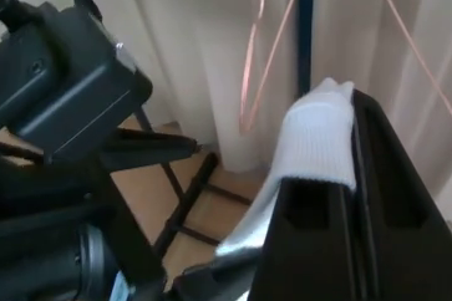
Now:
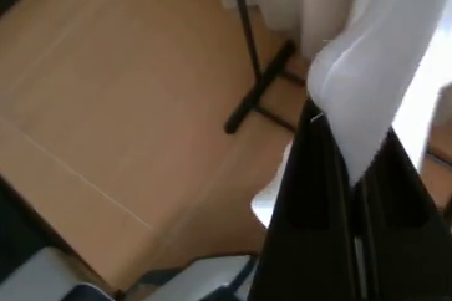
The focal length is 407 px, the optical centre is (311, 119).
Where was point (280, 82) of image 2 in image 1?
[205, 197]
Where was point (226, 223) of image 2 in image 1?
out of view
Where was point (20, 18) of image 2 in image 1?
out of view
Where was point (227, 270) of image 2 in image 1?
out of view
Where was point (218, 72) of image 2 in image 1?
[139, 197]
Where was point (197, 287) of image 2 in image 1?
out of view
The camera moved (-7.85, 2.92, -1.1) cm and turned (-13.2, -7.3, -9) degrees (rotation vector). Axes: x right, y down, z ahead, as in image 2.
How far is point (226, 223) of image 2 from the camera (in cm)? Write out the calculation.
Same point in image 1: out of view, so can't triangulate
Estimated depth: about 127.1 cm
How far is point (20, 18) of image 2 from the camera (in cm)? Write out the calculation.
Same point in image 1: out of view, so can't triangulate
Estimated depth: about 157.4 cm
